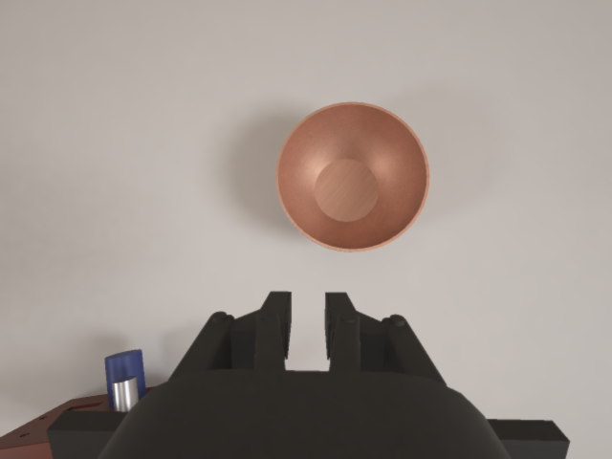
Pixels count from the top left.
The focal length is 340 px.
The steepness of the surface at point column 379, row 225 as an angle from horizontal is 48°.
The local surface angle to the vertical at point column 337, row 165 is 88°.
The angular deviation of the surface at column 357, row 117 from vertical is 13°.
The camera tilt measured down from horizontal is 83°.
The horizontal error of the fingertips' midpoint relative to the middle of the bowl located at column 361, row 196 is 3.1 in.
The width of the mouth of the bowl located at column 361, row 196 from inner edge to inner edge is 3.8 in.
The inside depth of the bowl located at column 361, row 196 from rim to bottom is 1.7 in.
